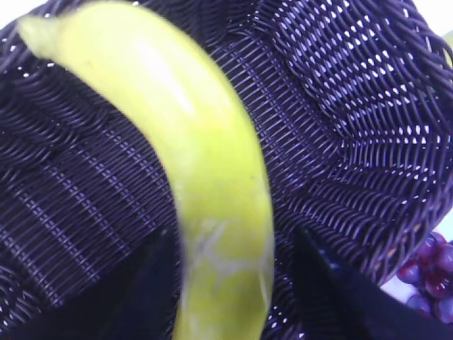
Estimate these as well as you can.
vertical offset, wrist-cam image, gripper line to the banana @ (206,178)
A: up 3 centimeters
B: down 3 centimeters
A: up 3 centimeters

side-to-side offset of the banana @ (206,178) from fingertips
Left 1 centimeter

